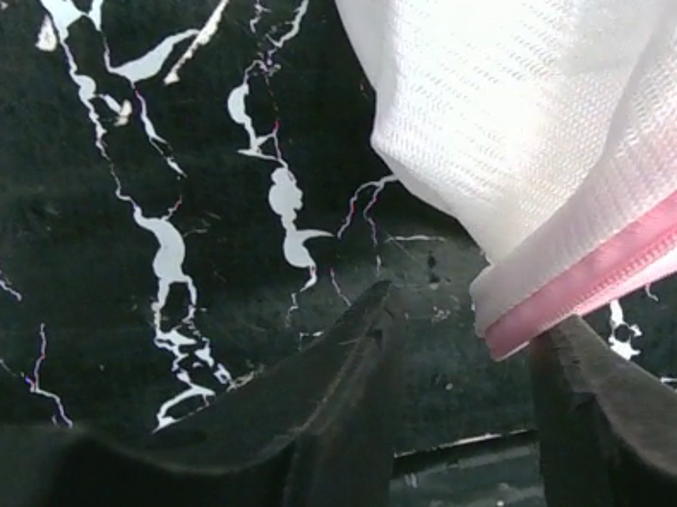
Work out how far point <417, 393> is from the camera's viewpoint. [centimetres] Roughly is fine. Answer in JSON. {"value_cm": 23}
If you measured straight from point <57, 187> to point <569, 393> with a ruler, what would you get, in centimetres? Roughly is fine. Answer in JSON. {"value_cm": 15}
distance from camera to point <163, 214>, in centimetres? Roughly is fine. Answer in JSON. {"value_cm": 20}
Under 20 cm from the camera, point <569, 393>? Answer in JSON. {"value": true}
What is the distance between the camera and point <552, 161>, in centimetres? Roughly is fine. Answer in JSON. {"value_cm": 14}
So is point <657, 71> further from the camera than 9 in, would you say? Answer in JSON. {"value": false}
